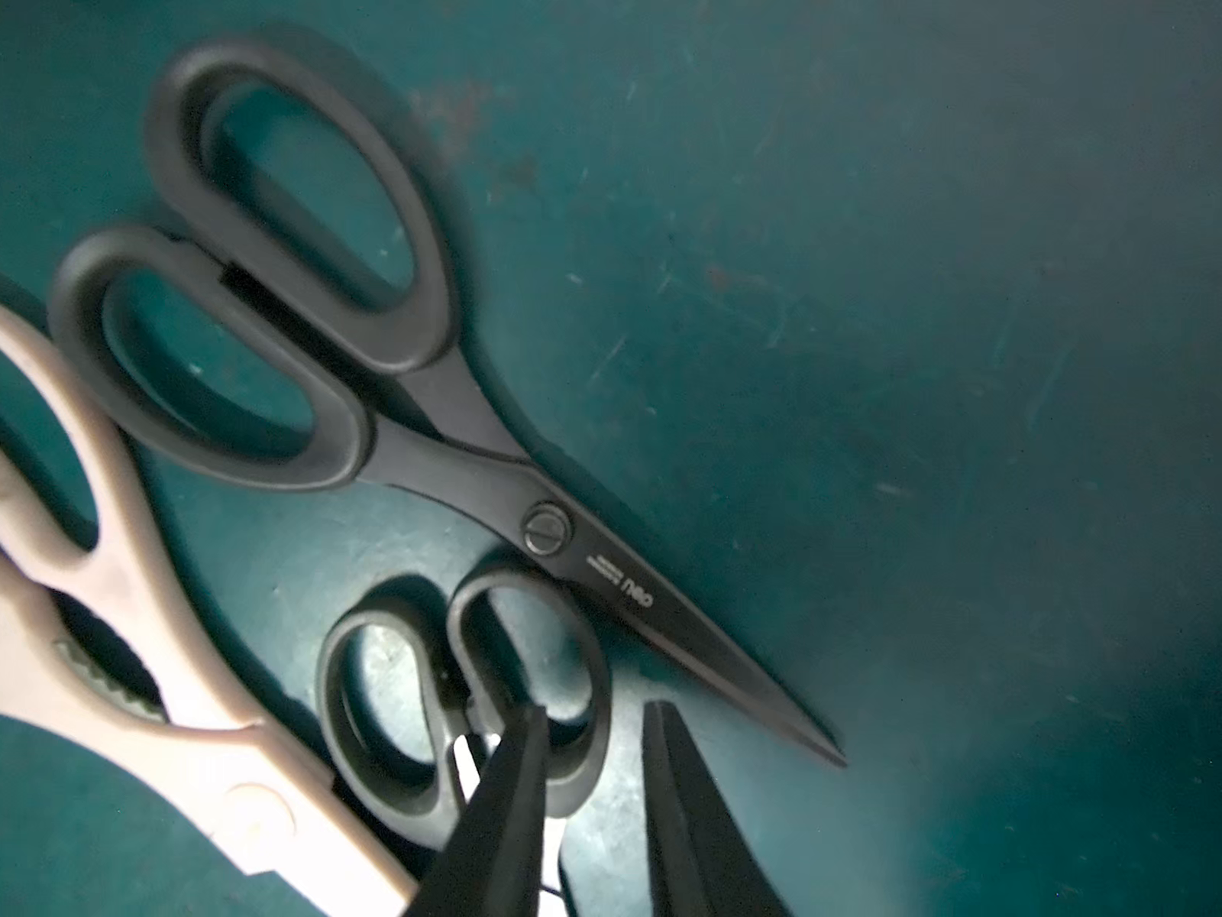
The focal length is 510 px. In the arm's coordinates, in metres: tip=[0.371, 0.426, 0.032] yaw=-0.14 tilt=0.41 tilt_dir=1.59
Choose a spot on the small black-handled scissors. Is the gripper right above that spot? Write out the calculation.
Small black-handled scissors: at (466, 695)
Going straight down, the gripper lands at: (580, 705)
Error right in the picture ≈ -0.024 m
Error up in the picture ≈ 0.000 m
Picture right, in the arm's axes = (cos(yaw), sin(yaw)) = (cos(-0.14), sin(-0.14)) = (0.990, -0.140)
Picture up, in the arm's axes = (-sin(yaw), cos(yaw)) = (0.140, 0.990)
Move = error right × picture right + error up × picture up = -0.024 × (0.990, -0.140) + 0.000 × (0.140, 0.990) = (-0.024, 0.003) m
Target = tip + move = (0.371, 0.426) + (-0.024, 0.003) = (0.347, 0.429) m
Distance to move = √((-0.024)² + 0.003²) = 0.024 m
Lined up (within 0.02 m)? 0.024 ≥ 0.02, so no
